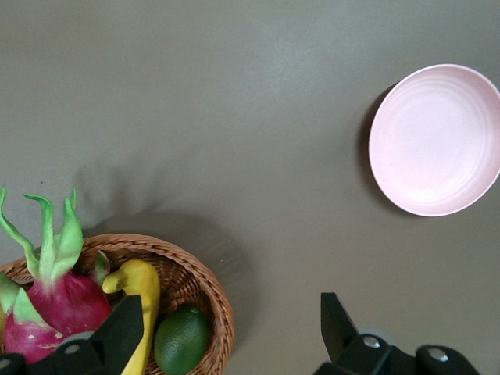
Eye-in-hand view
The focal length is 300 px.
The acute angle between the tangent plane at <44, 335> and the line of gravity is 73 deg.
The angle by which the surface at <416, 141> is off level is 1 deg.
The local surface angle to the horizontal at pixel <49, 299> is 27 deg.
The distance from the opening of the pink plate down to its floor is 0.6 in.
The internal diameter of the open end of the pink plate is 7.6 in.
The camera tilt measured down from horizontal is 80 deg.
